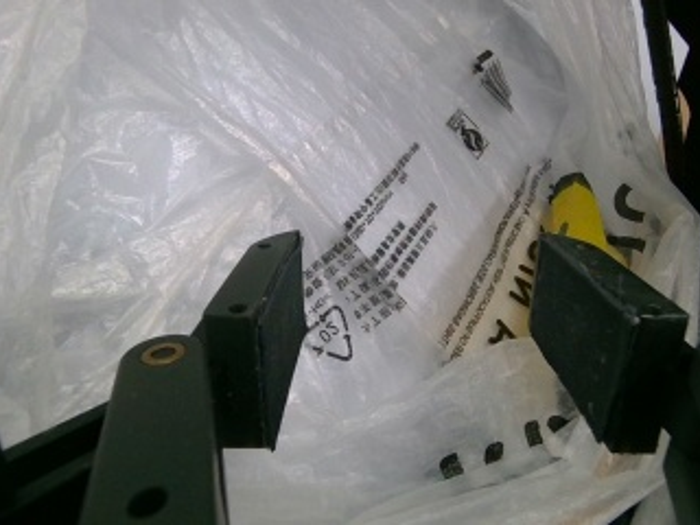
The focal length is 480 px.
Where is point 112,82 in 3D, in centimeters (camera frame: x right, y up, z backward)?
(-6.6, 5.1, -13.6)

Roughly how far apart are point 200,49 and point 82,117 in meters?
0.047

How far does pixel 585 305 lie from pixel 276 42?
0.143 metres

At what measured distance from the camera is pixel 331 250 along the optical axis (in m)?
0.151

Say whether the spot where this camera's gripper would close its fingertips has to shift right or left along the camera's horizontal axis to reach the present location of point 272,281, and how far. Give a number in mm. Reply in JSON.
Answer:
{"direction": "left", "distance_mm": 28}

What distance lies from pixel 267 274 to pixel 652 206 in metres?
0.177

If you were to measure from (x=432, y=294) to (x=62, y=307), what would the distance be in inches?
4.46

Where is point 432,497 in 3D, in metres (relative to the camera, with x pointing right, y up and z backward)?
(0.023, -0.066, -0.132)

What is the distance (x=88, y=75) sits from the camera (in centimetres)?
13.3

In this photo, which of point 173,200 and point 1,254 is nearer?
point 1,254

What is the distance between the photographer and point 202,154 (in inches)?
5.61

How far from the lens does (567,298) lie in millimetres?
88

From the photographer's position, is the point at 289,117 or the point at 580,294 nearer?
the point at 580,294

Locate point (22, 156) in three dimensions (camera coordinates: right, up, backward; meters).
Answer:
(-0.079, 0.026, -0.117)

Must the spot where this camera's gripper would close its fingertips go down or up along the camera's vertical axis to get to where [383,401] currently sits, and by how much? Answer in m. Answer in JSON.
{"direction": "down", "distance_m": 0.039}

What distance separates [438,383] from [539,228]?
4.23 inches

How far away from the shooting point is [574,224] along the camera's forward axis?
0.188m

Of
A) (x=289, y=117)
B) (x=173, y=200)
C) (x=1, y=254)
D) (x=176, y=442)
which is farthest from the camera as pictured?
(x=289, y=117)

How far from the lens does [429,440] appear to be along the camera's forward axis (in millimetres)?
138

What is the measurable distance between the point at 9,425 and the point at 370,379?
0.087m

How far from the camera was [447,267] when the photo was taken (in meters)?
0.180

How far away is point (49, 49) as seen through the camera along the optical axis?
0.425 feet

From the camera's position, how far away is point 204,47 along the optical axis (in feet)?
0.513

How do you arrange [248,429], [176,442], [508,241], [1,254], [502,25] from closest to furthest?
[176,442], [248,429], [1,254], [508,241], [502,25]

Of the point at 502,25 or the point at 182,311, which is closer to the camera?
the point at 182,311

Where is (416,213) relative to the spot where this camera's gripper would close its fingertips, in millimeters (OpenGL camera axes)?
(11, 21, -70)

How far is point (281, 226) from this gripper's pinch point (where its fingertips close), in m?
0.052
